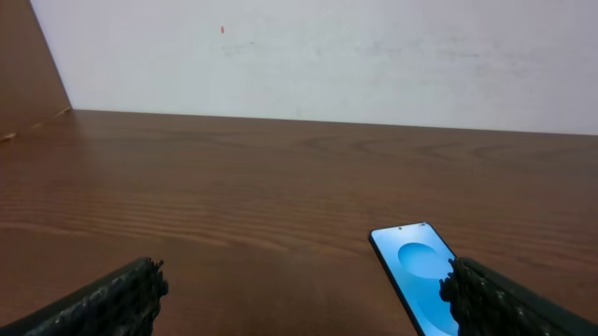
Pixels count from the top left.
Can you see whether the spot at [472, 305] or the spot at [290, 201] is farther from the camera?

The spot at [290, 201].

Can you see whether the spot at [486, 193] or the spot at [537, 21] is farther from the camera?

The spot at [537, 21].

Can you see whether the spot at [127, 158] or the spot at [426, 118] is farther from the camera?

The spot at [426, 118].

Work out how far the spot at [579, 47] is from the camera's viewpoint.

Roughly 52.4 cm.

